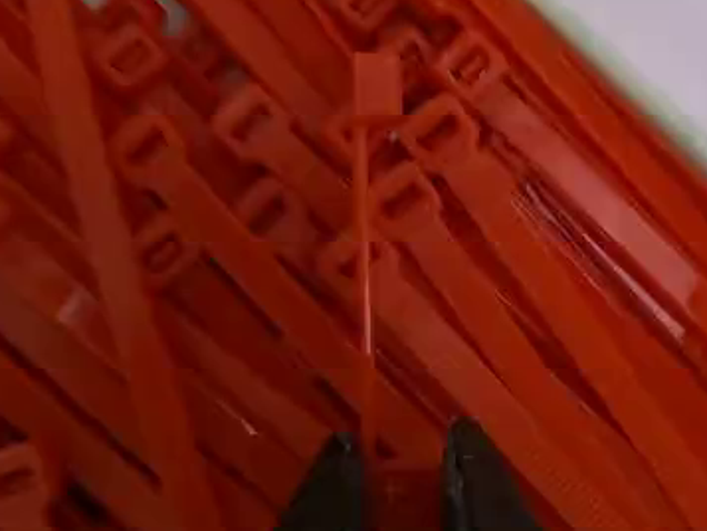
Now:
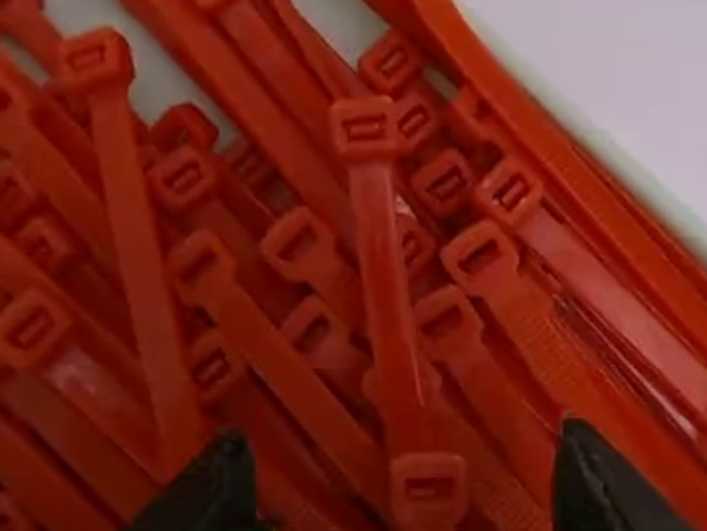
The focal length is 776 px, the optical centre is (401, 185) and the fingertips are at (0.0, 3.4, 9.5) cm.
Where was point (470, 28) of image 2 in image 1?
out of view
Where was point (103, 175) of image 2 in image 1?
[39, 54]
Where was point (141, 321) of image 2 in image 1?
[84, 207]
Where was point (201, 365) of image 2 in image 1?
[152, 247]
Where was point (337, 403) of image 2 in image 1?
[296, 285]
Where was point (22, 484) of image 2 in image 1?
out of view
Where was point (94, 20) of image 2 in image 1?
out of view
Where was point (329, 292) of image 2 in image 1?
[285, 171]
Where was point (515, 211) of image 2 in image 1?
[475, 85]
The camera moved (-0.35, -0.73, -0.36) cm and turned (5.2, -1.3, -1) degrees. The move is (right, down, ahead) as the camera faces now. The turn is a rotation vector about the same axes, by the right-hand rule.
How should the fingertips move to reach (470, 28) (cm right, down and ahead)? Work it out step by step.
Same point in image 1: out of view, so can't triangulate
Depth by eye ~ 11.7 cm
Right of the camera = (x - centre x) * depth / focal length = (470 - 401) * 11.7 / 776 = 1.0 cm
Down from the camera = (y - centre y) * depth / focal length = (28 - 185) * 11.7 / 776 = -2.4 cm
From the fingertips = (right, down, depth) - fingertips = (1.0, -2.4, 11.7) - (0.0, 3.4, 9.5) = (1.0, -5.8, 2.2) cm
Between the fingers? no
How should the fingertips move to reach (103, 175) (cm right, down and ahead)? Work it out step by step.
Same point in image 1: (39, 54)
Lens distortion: small
Corrected for the turn = (39, 54) rotated by (-5.2, 1.3, 1) degrees = (66, 121)
Shift in y = 121 - 175 = -54 px
Pixels from centre = 121 - 185 = -64 px
Depth = (focal length * move down - pixels from centre * move ahead) / shift = (776 * (-0.73) - (-64) * (-0.36)) / (-54) = (-566.48 - 23.04) / (-54) = -589.52 / (-54) = 10.9 cm
Right of the camera = (x - centre x) * depth / focal length = (103 - 401) * 10.9 / 776 = -4.2 cm
Down from the camera = (y - centre y) * depth / focal length = (175 - 185) * 10.9 / 776 = -0.1 cm
From the fingertips = (right, down, depth) - fingertips = (-4.2, -0.1, 10.9) - (0.0, 3.4, 9.5) = (-4.2, -3.5, 1.4) cm
Between the fingers? no
